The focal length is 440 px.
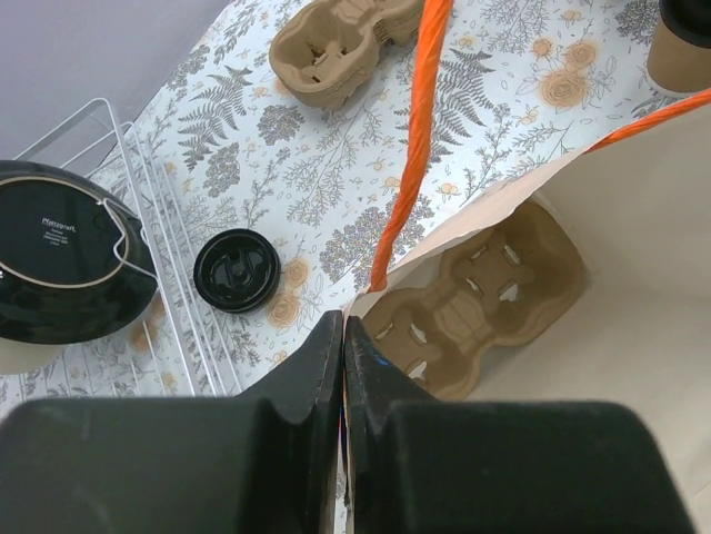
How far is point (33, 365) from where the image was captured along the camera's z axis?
0.442 m

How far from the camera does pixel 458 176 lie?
0.446 m

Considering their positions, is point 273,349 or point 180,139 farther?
point 180,139

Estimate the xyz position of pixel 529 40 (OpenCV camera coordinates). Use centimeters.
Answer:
(19.5, -24.6, 46.1)

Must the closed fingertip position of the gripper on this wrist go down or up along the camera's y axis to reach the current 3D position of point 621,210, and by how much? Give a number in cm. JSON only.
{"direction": "up", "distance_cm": 5.6}

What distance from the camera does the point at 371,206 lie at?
0.467 m

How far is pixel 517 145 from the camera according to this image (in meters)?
0.436

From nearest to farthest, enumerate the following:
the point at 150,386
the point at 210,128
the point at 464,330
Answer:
the point at 464,330 < the point at 150,386 < the point at 210,128

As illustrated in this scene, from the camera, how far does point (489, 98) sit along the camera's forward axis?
0.457 m

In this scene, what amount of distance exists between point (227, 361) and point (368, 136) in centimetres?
29.3

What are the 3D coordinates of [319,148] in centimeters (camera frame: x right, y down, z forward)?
(-3.2, -14.2, 50.5)

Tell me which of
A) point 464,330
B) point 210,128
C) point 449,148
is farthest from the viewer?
point 210,128

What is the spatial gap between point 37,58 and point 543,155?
57.1 cm

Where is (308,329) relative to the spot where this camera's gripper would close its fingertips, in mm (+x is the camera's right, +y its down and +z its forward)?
(-39, 43, 304)

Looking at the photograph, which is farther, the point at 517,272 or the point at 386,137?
the point at 386,137

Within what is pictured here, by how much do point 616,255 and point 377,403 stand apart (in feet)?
0.988

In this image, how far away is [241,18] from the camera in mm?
599

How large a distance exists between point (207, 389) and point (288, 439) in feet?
1.530

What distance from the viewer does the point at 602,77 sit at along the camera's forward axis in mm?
427

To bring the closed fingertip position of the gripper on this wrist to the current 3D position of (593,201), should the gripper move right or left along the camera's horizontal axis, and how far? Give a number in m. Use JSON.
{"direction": "right", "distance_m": 0.167}

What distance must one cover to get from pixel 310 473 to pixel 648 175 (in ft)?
0.861

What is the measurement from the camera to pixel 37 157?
1.808 feet

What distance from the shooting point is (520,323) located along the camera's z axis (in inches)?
14.09

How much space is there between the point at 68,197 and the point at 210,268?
0.166 meters

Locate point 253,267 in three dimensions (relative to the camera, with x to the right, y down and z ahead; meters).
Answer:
(-0.100, -0.004, 0.468)

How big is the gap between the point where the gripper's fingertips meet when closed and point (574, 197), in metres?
0.232
